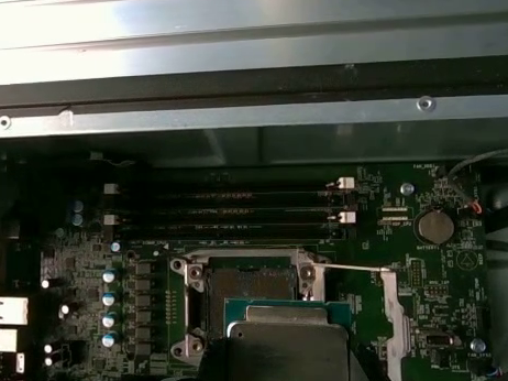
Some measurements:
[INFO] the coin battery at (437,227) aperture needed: 20 mm
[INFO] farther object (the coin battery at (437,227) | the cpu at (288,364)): The coin battery
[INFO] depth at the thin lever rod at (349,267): 269 mm
